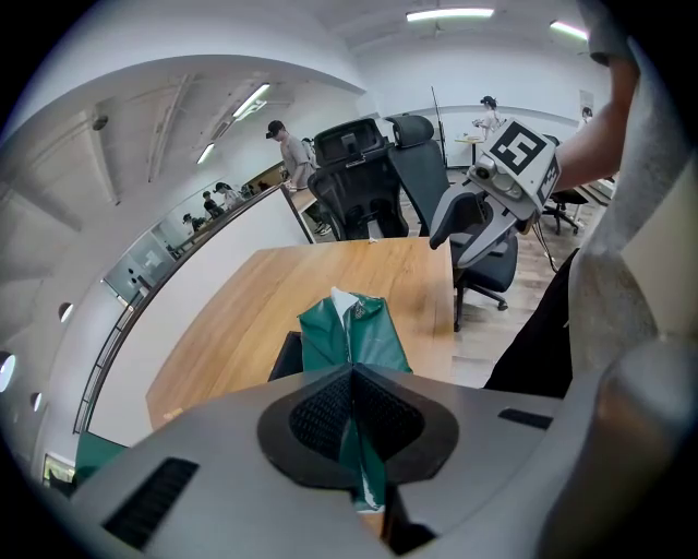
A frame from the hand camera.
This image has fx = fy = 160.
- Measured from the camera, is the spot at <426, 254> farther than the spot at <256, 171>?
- no
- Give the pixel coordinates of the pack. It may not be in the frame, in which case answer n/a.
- <357, 336>
